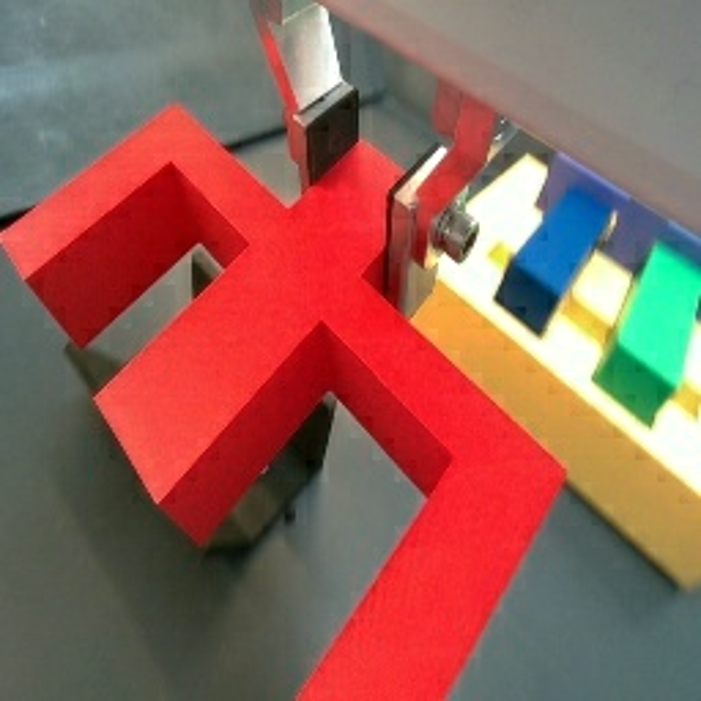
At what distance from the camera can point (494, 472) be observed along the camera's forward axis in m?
0.09

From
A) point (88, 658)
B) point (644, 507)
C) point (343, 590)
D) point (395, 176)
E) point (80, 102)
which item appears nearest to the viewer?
point (395, 176)

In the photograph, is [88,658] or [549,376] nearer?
[88,658]

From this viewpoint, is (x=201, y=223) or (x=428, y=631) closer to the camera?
(x=428, y=631)

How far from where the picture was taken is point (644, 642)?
240 mm

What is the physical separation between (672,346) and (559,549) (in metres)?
0.12

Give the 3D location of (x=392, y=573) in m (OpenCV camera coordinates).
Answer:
(0.010, 0.034, 0.087)

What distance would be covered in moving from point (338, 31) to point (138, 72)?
0.896ft

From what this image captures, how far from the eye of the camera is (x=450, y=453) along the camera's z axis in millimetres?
97

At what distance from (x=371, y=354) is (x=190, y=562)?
15.7cm

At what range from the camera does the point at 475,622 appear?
0.270 feet

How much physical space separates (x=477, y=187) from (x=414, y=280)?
1.402 feet

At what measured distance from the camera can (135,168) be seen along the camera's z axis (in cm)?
14.4

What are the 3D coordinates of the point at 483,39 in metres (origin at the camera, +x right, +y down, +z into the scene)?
(0.020, -0.033, 0.060)

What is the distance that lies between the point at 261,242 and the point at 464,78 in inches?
2.90

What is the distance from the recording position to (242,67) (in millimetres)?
452

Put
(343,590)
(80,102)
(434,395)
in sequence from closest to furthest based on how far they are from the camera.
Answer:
(434,395)
(343,590)
(80,102)

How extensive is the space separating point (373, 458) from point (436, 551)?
184 mm

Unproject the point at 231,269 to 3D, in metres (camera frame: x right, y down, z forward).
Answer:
(-0.032, -0.017, 0.121)

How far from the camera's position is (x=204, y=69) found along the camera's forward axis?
423mm

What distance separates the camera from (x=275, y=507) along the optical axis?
9.10 inches

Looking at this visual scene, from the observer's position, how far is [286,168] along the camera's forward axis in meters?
0.44

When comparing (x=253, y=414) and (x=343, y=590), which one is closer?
(x=253, y=414)
